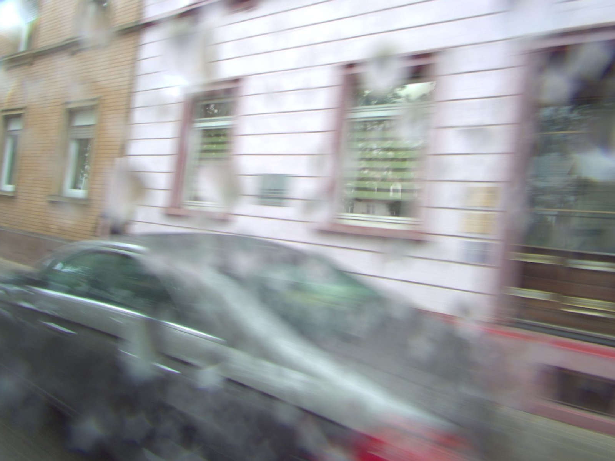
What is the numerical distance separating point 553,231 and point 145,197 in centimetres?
660

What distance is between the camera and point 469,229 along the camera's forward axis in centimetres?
408

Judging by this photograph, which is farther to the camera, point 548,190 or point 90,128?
point 90,128

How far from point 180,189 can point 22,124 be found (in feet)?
18.2

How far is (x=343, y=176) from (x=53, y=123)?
6.97 metres

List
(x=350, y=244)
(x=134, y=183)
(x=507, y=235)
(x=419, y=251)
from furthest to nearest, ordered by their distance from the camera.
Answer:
1. (x=134, y=183)
2. (x=350, y=244)
3. (x=419, y=251)
4. (x=507, y=235)

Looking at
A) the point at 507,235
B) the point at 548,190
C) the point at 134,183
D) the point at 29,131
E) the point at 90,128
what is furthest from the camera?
the point at 29,131

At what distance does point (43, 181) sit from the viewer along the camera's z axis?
809cm

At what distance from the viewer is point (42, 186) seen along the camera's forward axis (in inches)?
317

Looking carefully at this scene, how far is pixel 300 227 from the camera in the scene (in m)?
4.99

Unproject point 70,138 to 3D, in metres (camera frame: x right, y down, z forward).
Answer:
(-5.10, -1.91, 7.95)

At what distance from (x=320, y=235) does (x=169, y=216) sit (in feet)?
9.11

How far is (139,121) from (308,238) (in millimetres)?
4064

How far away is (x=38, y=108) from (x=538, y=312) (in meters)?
10.2

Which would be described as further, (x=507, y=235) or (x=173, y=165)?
(x=173, y=165)

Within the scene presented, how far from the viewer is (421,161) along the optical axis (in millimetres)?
4566

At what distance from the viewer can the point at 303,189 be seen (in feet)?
16.4

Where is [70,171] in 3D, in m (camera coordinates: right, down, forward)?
(-5.17, -1.24, 8.02)

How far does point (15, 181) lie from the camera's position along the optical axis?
8620mm

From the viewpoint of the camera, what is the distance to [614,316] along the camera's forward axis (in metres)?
3.62

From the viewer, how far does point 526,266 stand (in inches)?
156

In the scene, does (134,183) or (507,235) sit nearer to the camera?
(507,235)

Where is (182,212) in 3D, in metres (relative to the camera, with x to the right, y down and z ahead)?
(-1.98, -0.27, 5.90)
